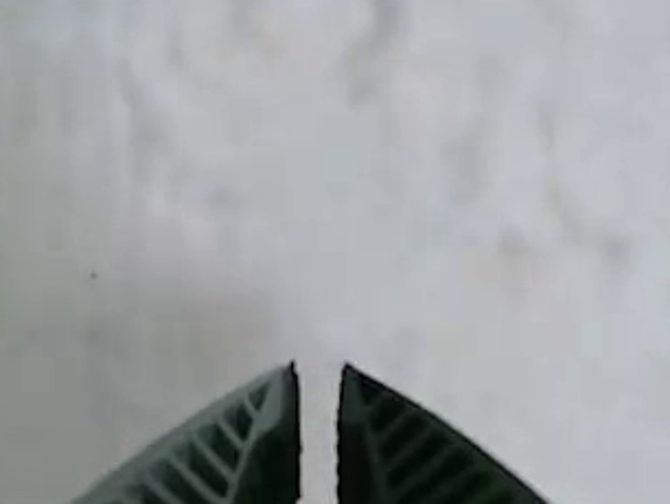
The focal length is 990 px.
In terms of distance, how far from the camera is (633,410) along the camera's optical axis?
0.516 feet

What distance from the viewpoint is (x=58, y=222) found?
7.26 inches

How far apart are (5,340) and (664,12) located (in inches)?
5.13

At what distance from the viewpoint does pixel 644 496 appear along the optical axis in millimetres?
156

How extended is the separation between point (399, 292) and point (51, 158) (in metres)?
0.071

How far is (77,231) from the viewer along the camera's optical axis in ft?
0.602

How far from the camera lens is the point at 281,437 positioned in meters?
0.119

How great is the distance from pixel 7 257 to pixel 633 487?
118 millimetres

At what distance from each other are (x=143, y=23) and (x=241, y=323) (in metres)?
0.059

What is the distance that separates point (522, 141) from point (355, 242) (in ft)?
0.108

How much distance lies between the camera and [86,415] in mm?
181

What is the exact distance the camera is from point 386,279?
0.553 feet

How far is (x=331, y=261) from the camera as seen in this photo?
17.1cm

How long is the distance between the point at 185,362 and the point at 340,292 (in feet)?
0.101

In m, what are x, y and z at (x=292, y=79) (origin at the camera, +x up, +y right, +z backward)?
(0.031, -0.008, -0.175)

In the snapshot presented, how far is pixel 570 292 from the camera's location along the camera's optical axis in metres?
0.161

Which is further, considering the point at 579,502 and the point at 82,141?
the point at 82,141

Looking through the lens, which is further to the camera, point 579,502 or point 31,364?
point 31,364

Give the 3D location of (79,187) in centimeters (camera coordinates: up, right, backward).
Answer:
(1.2, -4.7, -18.4)

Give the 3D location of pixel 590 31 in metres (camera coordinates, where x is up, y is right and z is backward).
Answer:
(0.037, 0.042, -0.163)

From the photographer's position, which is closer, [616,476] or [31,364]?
[616,476]
